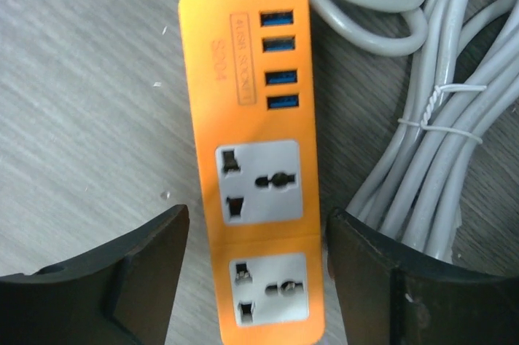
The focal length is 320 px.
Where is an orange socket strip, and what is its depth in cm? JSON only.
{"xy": [256, 69], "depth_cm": 11.4}
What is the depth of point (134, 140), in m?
0.153
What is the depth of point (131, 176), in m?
0.157
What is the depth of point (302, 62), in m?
0.114
